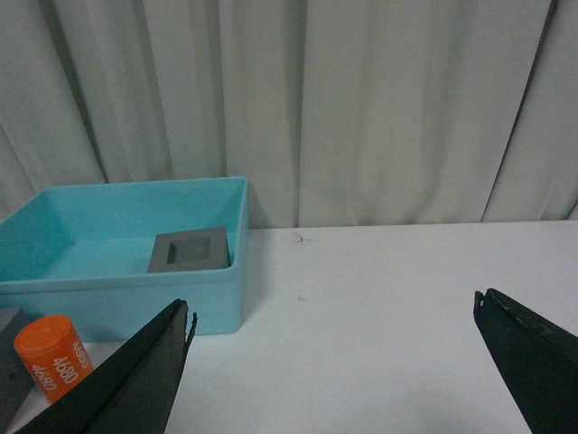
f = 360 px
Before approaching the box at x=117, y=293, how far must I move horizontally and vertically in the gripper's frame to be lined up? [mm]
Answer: 189 millimeters to the left, then 184 millimeters down.
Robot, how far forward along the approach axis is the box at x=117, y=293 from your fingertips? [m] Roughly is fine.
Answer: 0.21 meters.
